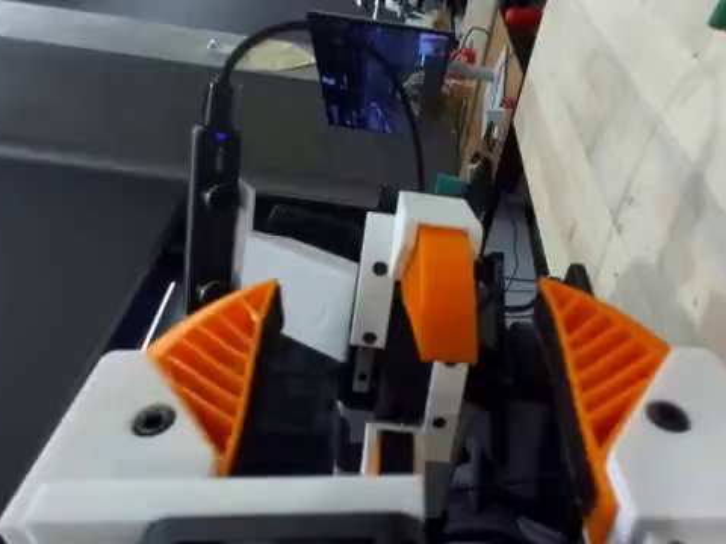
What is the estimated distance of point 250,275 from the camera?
330 millimetres

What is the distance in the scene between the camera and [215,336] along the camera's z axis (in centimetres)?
14.7

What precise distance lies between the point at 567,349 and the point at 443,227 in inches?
3.29

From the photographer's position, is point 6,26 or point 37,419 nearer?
point 37,419

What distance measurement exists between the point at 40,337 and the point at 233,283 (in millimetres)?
2166

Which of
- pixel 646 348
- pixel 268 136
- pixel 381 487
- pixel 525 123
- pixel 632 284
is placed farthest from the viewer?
pixel 268 136

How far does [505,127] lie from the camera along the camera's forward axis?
107.3 centimetres

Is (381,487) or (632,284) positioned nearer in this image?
(381,487)

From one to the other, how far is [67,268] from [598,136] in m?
2.356

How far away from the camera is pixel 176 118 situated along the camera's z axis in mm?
2307

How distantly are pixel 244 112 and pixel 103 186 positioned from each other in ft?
2.767

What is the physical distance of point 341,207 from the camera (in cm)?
241.9

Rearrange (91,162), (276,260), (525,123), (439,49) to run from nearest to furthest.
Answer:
(276,260) < (525,123) < (439,49) < (91,162)

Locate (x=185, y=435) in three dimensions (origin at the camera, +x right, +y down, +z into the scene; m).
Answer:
(-0.035, 0.032, 0.111)

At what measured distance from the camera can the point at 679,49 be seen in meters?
0.341

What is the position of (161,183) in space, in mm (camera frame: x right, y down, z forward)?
(-928, -410, 2604)

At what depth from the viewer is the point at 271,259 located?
12.69 inches

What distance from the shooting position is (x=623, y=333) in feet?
0.449

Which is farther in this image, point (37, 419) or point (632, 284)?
point (37, 419)

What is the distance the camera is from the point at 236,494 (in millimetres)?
99

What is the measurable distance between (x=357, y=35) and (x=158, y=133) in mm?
1569

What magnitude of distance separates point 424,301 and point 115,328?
2.244m

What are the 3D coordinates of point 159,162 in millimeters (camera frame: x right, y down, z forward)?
(-896, -487, 2495)
